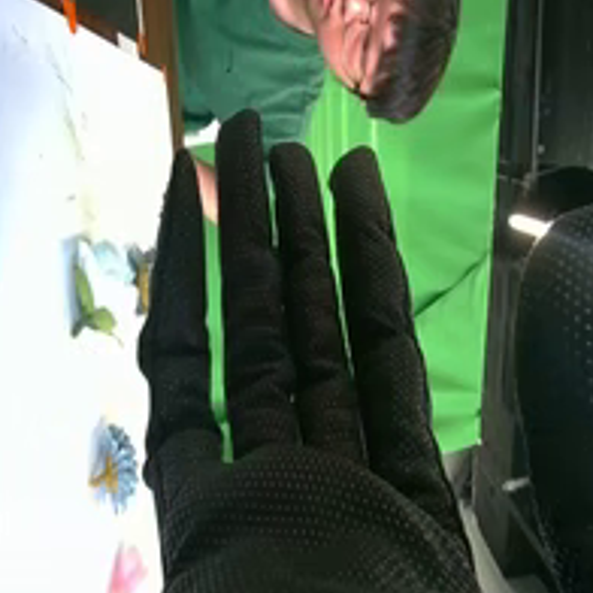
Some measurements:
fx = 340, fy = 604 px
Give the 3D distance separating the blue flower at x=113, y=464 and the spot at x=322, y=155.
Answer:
45.9 in.
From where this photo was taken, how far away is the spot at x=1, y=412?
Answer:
6.4 in.
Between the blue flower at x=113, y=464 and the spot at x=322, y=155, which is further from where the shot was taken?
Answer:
The spot at x=322, y=155.
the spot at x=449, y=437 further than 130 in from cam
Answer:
Nope.
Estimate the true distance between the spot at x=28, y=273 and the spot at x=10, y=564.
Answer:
3.3 in.
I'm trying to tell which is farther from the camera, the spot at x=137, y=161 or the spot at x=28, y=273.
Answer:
The spot at x=137, y=161.
